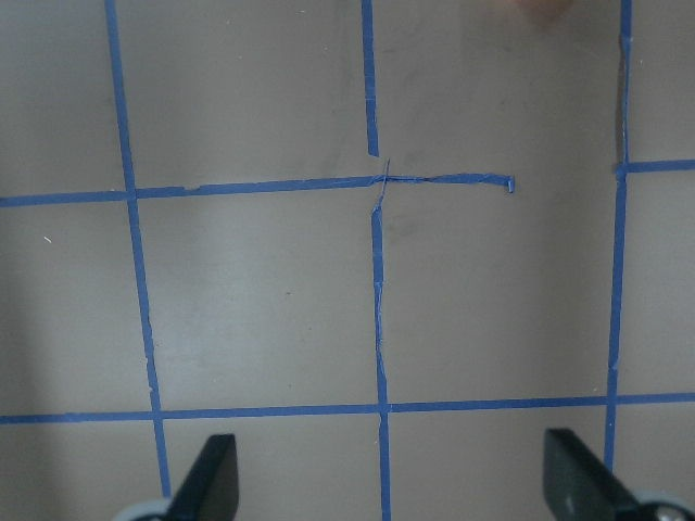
If I'm looking through this camera, how far away is the spot at 16,26? -> ~0.482 m
how far away is the spot at 274,497 from the spot at 245,156 -> ~0.372 m
Q: distance between the spot at 16,26 and the spot at 169,99? -> ~0.162 m
